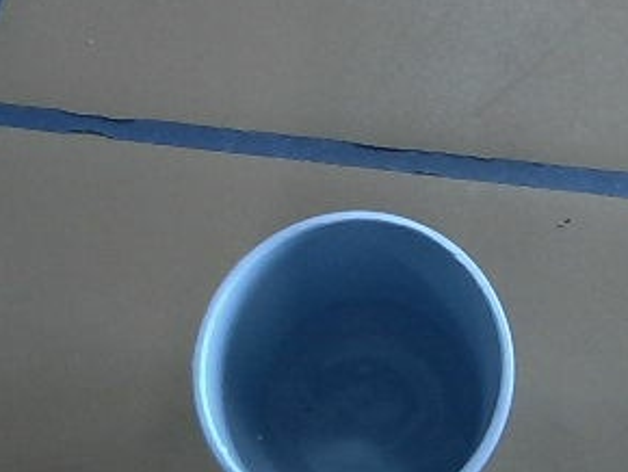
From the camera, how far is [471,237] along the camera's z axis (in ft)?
1.188

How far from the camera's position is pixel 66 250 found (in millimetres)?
376

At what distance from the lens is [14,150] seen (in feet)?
1.285

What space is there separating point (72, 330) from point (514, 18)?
20.6cm

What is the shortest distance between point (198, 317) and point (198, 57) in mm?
106

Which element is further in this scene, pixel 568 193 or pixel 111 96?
pixel 111 96

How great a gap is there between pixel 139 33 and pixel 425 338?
175mm

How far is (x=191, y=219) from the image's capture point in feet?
1.230

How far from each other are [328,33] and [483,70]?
6.3cm

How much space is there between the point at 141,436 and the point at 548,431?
0.456 ft

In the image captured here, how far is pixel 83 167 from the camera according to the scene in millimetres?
386

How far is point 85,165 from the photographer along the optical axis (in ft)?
1.268

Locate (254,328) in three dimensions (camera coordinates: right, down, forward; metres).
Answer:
(-0.017, 0.026, 0.291)

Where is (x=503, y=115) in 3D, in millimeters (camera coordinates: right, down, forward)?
(72, -46, 376)

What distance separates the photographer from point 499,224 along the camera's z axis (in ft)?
1.190

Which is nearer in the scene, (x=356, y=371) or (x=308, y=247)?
(x=308, y=247)

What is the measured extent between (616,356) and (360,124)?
126mm

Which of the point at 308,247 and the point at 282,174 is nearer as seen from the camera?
the point at 308,247

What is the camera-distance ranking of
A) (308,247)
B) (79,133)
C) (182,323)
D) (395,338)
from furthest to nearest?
(79,133) → (182,323) → (395,338) → (308,247)

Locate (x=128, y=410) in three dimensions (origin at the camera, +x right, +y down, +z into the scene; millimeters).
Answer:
(-64, 61, 354)

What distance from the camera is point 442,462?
0.324 meters

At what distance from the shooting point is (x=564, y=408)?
340 mm

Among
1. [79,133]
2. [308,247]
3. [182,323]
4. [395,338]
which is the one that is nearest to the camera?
[308,247]
